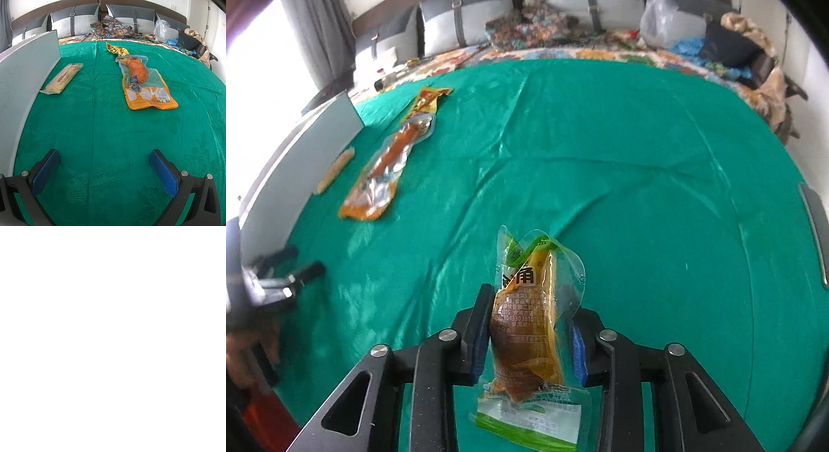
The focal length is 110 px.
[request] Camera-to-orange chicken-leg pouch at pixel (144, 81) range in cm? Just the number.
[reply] 18.9
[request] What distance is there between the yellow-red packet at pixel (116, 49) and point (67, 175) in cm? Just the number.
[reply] 33.3
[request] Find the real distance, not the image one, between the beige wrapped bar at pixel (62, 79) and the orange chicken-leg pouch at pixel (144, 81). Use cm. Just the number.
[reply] 15.0
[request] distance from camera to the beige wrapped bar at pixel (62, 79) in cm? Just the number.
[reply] 17.2
